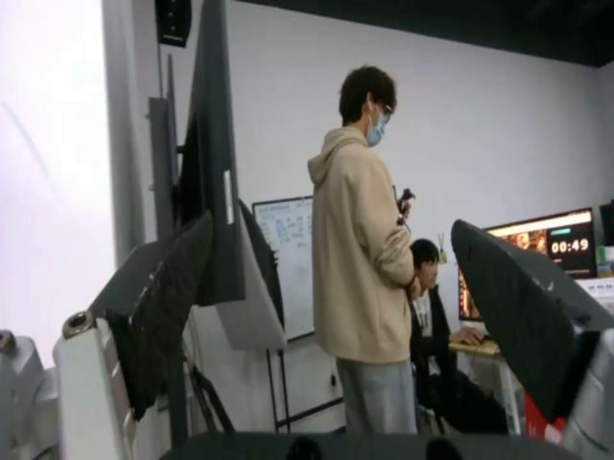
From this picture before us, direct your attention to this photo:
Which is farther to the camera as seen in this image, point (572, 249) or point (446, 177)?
point (446, 177)

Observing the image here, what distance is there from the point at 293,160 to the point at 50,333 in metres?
2.610

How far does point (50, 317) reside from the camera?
0.524 m

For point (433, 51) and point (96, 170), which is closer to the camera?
point (96, 170)

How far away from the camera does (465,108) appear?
385.9 cm

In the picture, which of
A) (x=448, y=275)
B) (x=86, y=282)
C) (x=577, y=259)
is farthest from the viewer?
(x=448, y=275)

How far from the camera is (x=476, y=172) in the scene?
379.0cm

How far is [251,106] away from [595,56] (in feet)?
18.390

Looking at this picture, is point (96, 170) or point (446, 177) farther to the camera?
point (446, 177)

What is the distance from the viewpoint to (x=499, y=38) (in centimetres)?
421.1

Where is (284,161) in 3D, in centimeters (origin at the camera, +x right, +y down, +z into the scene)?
(-21.5, -49.4, 300.4)

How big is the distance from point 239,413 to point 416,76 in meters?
3.301

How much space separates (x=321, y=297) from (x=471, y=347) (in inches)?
36.61

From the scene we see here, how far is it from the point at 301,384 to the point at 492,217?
2.778 meters

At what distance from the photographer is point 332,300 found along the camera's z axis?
1223 mm

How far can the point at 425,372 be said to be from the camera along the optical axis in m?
2.084

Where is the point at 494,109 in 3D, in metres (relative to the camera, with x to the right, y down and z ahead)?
(2.435, -1.169, 4.025)

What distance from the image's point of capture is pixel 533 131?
13.865 feet

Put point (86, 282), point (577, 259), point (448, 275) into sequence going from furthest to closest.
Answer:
point (448, 275), point (577, 259), point (86, 282)

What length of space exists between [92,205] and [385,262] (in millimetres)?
875

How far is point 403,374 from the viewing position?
46.53 inches

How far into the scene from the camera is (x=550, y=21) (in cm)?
455.1

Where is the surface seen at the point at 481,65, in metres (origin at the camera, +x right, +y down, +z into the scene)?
(2.269, -1.606, 4.040)
